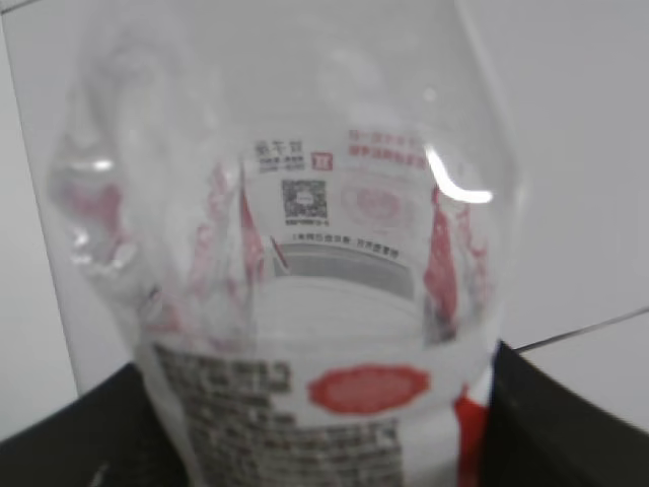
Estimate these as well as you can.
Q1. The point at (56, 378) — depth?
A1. 313 millimeters

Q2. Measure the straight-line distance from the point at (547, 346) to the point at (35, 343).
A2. 308 millimeters

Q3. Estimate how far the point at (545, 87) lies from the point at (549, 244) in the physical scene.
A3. 95 millimeters

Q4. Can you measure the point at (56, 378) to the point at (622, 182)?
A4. 359 millimeters

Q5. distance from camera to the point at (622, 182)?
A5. 287 millimeters

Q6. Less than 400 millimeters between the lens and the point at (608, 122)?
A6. Yes

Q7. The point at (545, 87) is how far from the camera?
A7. 303 millimeters

